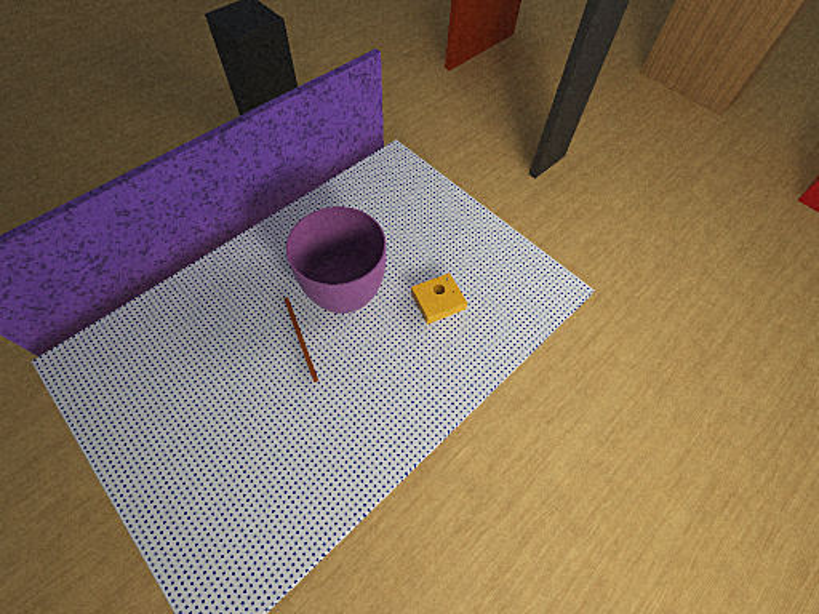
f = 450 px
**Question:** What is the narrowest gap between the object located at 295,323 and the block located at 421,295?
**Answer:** 24.7 centimetres

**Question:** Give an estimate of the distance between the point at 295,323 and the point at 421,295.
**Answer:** 26.8 centimetres

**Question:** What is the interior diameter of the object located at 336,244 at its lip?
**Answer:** 18.5 centimetres

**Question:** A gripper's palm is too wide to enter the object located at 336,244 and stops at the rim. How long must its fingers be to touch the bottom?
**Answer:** 13.7 centimetres

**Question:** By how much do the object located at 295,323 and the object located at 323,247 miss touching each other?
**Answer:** 3.9 centimetres

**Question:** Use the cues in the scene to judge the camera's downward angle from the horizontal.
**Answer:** 60°

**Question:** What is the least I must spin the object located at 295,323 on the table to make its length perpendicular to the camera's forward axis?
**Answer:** 66°

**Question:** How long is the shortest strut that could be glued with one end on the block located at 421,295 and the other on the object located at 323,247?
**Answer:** 6.3 centimetres

